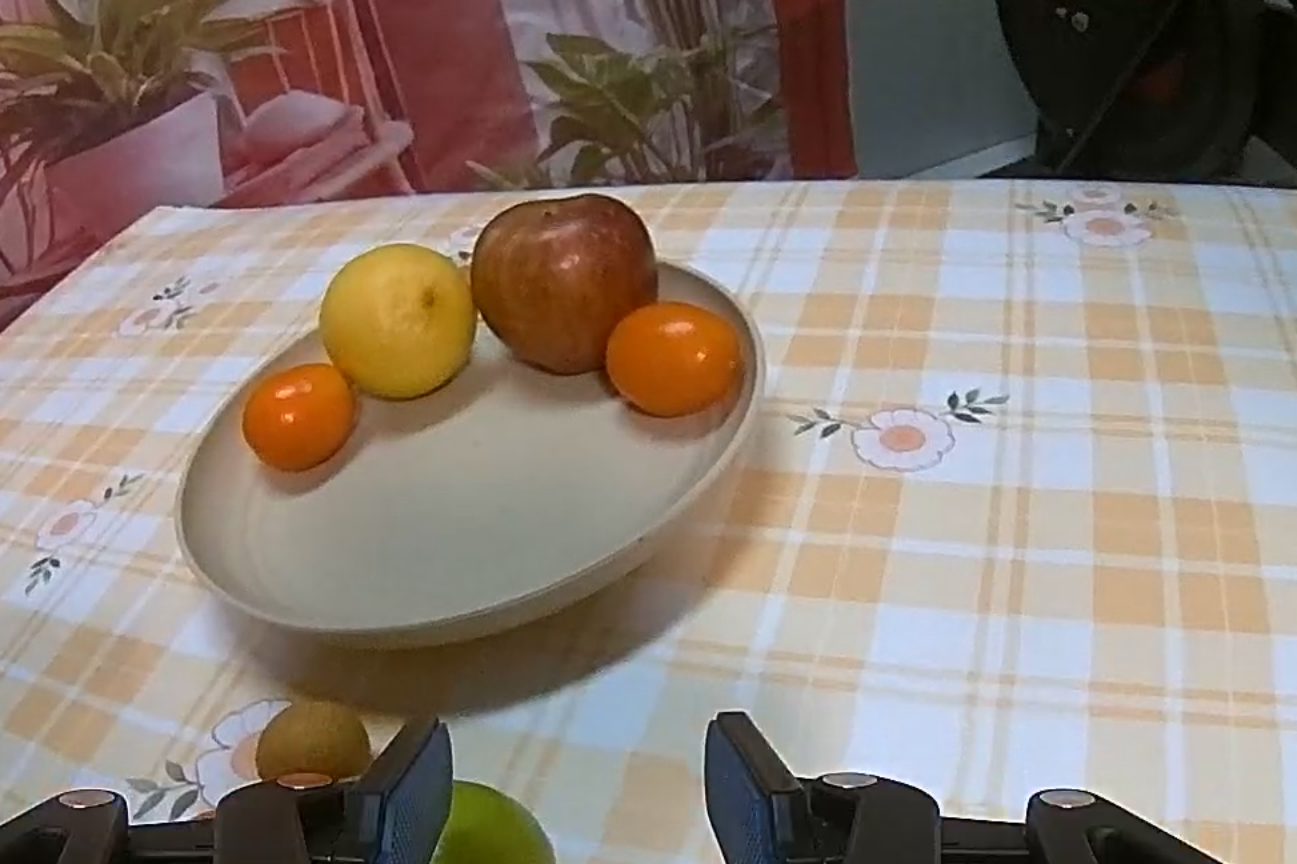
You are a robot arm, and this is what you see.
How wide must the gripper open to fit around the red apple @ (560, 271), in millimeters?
Approximately 62 millimeters.
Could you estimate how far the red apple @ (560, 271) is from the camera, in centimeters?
32.0 centimeters from the camera.
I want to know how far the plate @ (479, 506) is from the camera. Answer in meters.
That's 0.314 meters.
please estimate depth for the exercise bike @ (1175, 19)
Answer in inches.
37.7 inches, roughly.
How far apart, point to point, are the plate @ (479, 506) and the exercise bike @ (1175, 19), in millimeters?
I'd say 1165 millimeters.
